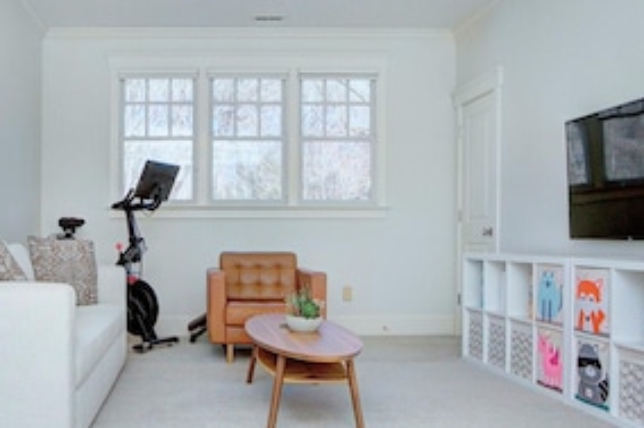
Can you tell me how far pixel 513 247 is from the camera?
4790 mm

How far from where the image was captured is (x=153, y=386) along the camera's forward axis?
3724 mm

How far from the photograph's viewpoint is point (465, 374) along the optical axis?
13.5 feet

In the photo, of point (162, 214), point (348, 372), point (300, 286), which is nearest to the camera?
point (348, 372)

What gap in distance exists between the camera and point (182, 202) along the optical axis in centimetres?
584

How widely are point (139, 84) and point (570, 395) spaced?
15.0 feet

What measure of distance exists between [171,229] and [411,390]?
3.05 meters

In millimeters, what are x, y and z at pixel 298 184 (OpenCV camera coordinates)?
(-221, -264, 5927)

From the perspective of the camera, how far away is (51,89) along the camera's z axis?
5.83 metres

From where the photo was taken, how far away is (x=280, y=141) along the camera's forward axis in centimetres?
597

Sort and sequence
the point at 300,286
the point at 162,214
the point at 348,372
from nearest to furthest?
the point at 348,372
the point at 300,286
the point at 162,214

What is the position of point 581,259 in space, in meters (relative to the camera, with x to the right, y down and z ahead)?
(1.39, 0.25, 3.34)

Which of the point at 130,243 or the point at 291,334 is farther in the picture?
the point at 130,243

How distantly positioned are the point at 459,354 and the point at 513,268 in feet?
3.70

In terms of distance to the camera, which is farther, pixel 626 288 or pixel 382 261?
pixel 382 261

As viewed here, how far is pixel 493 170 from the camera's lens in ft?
16.9

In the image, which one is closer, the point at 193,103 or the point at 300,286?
the point at 300,286

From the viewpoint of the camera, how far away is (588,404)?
3.19m

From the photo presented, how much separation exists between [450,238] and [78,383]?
4095mm

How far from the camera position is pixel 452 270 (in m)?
5.93

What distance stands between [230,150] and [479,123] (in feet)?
7.51

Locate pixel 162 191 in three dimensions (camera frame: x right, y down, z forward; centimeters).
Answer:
(-131, -17, 516)

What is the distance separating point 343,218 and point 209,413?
10.0 ft
